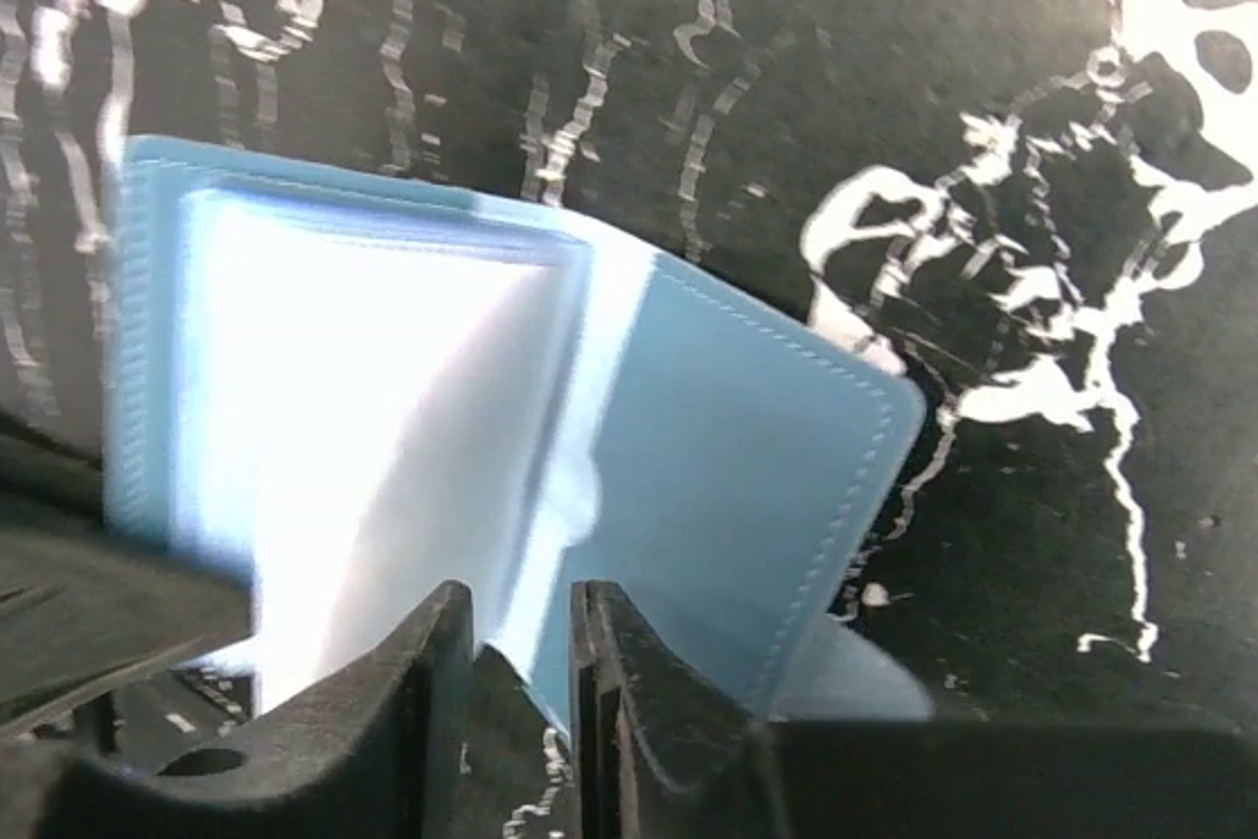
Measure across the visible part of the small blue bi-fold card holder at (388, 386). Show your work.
Real span: about 12.6 cm
Edge pixels: (110, 402), (862, 534)
Span in the image = sqrt((862 - 110)^2 + (534 - 402)^2) = 763 px
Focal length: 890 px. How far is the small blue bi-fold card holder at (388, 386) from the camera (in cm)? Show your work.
Distance = focal length * real span / span in the image = 890 * 12.6 / 763 = 14.7 cm
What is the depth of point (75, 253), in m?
0.26
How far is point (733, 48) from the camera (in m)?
0.14
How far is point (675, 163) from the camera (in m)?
0.16
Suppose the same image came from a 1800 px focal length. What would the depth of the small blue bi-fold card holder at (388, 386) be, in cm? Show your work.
Distance = focal length * real span / span in the image = 1800 * 12.6 / 763 = 29.7 cm
